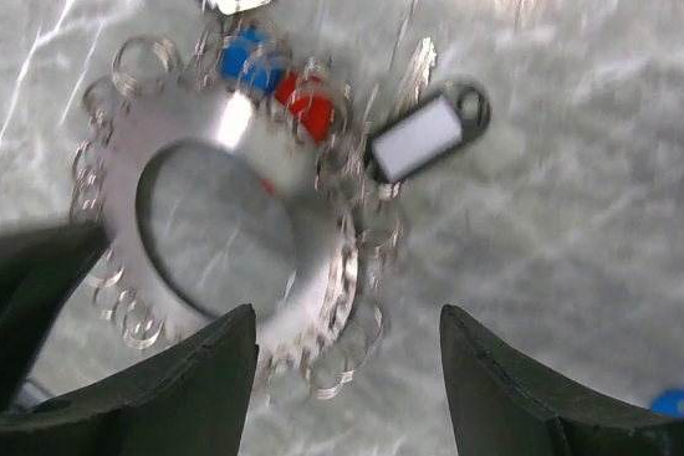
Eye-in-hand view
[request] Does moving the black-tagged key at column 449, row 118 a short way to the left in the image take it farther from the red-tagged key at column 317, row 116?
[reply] No
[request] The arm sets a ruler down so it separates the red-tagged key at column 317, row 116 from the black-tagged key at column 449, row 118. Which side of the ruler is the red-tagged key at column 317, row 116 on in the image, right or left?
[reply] Left
